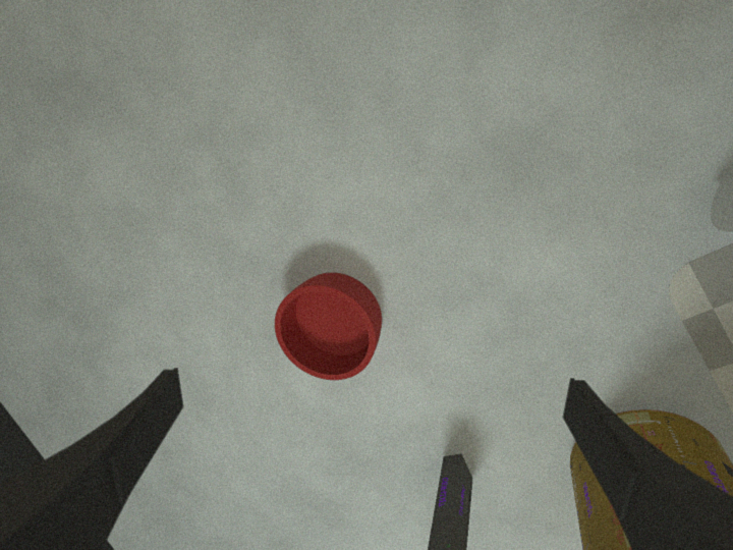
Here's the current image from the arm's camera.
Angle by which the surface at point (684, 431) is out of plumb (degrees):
0
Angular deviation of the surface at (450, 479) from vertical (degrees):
0
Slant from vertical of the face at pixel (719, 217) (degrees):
0
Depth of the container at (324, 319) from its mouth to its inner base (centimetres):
1.8
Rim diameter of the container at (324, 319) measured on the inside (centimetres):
4.9
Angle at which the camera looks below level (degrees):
63
